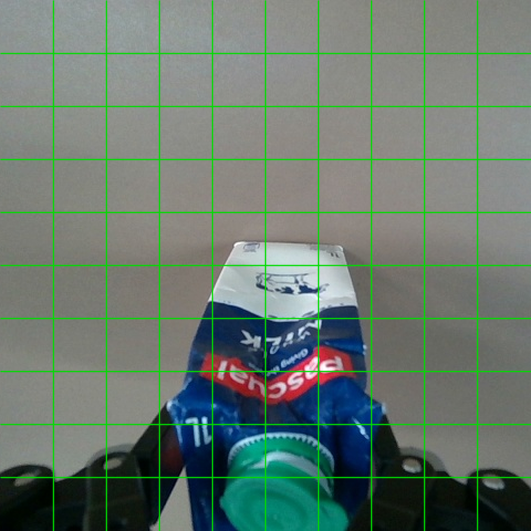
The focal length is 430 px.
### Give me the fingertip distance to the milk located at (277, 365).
2.6 cm

